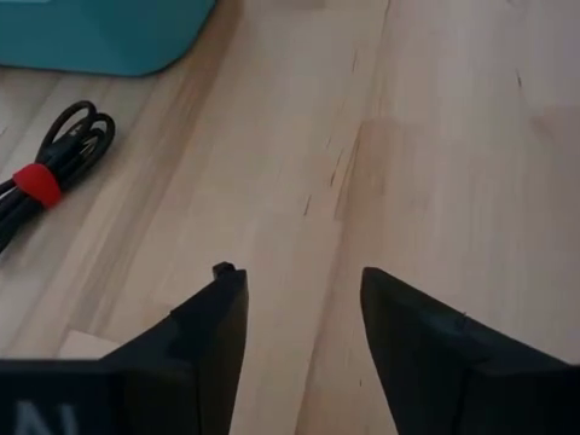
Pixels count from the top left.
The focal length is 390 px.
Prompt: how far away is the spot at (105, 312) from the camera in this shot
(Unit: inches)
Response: 8.4 in.

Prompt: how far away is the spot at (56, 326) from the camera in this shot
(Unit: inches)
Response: 8.4 in.

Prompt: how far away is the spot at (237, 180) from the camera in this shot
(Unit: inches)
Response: 9.6 in.

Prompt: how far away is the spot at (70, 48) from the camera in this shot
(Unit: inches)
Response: 10.8 in.

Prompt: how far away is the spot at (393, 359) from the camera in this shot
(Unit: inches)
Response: 3.4 in.

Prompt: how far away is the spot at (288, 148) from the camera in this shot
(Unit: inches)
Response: 9.8 in.

